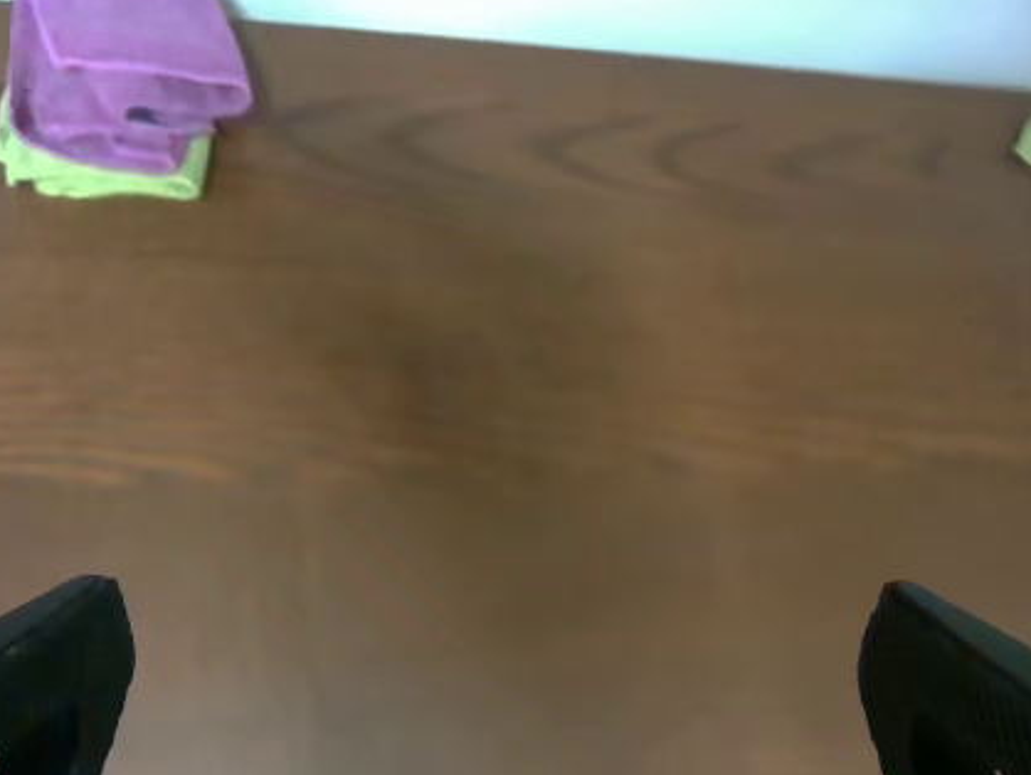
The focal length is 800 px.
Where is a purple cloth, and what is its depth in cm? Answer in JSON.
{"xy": [124, 72], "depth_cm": 46.5}
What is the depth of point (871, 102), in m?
0.697
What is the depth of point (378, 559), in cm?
45.4
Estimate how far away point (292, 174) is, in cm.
55.4
